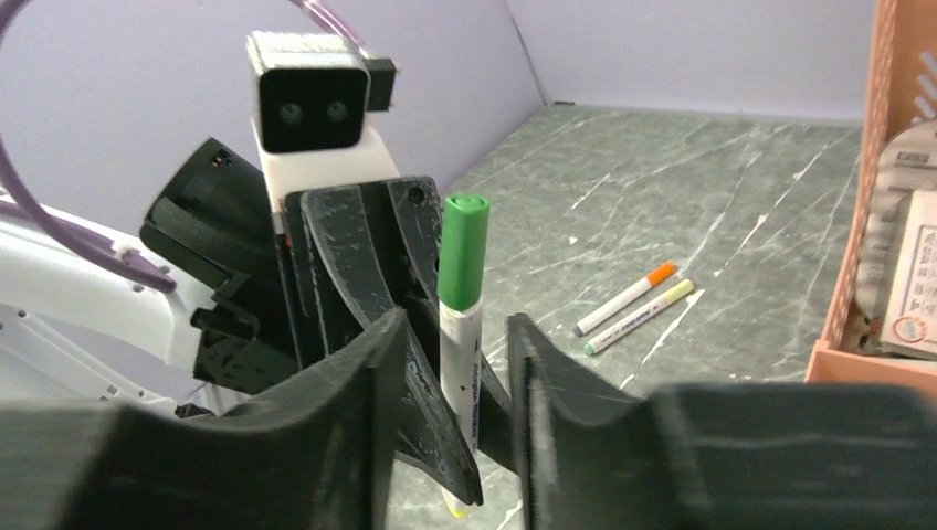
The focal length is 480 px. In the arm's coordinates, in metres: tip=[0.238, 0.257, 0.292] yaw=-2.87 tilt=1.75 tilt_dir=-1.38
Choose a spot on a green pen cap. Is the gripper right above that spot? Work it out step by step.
Green pen cap: at (466, 209)
Spot straight below the gripper: (458, 322)
Error right in the image ≈ 0.021 m
Error up in the image ≈ -0.005 m, after correcting for the viewing angle (in raw pixels, the point is above the landing spot)
Image right, in the arm's axes = (cos(yaw), sin(yaw)) = (cos(-2.87), sin(-2.87)) = (-0.963, -0.268)
Image up, in the arm's axes = (-sin(yaw), cos(yaw)) = (0.268, -0.963)
Move = error right * image right + error up * image up = 0.021 * (-0.963, -0.268) + (-0.005) * (0.268, -0.963) = (-0.022, -0.001) m
Target = tip + move = (0.238, 0.257) + (-0.022, -0.001) = (0.216, 0.256) m
Length of the move = sqrt((-0.022)^2 + (-0.001)^2) = 0.022 m
Lined up (within 0.02 m)? 0.022 >= 0.02, so no
